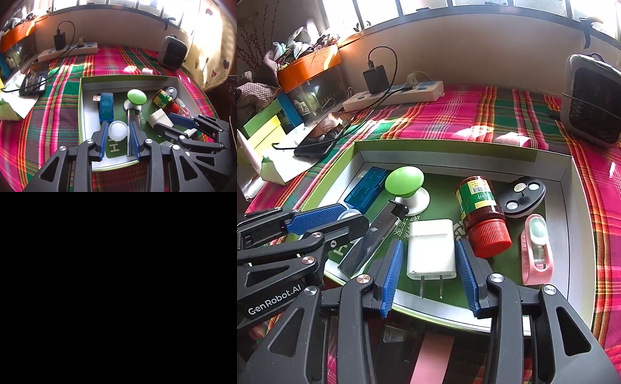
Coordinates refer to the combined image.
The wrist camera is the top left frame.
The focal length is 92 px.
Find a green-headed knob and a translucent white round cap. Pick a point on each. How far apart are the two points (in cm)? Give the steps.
Green-headed knob: pixel (136, 97), depth ≈ 14.4 cm
Translucent white round cap: pixel (118, 131), depth ≈ 11.9 cm
Difference in the image plane ≈ 5.5 cm
Depth difference = 14.4 - 11.9 = 2.5 cm
Straight-line distance = √(difference in the image plane² + depth difference²) = √(5.5² + 2.5²) = 6.0 cm
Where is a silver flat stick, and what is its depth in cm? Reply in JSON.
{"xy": [134, 118], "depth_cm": 14.1}
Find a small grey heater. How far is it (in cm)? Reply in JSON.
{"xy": [172, 52], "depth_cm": 26.7}
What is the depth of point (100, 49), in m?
0.339
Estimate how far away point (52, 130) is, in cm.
11.7
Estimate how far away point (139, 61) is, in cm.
31.1
